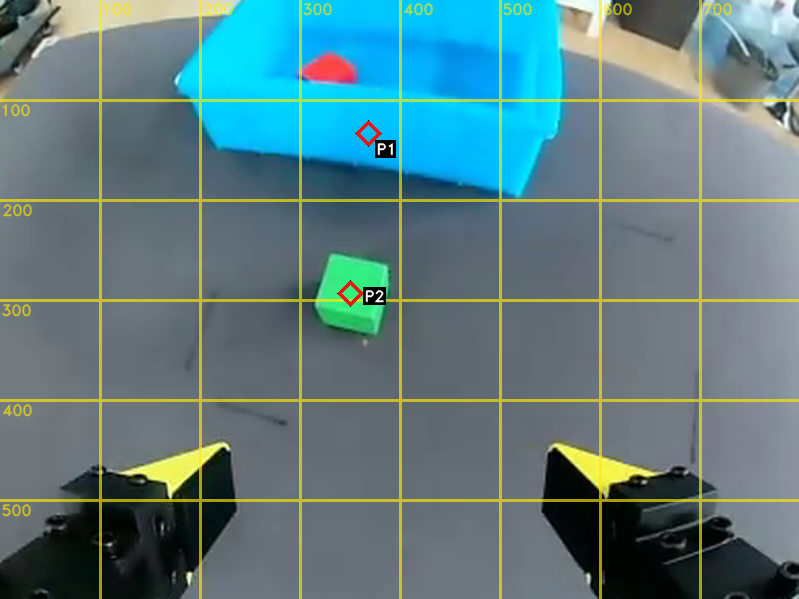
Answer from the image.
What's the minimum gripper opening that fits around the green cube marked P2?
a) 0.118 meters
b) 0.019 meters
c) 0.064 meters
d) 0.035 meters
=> d) 0.035 meters
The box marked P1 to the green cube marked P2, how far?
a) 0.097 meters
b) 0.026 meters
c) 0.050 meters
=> a) 0.097 meters
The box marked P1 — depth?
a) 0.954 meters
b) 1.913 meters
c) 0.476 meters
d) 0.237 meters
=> d) 0.237 meters
